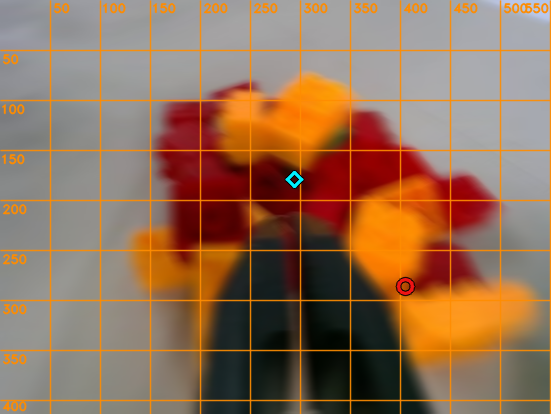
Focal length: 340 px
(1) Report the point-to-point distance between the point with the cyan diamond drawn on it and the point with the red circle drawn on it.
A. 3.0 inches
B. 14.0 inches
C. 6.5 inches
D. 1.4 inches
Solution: A.
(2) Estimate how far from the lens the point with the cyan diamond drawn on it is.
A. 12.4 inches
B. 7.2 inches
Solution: B.
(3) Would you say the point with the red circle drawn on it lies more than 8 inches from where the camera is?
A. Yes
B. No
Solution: B.
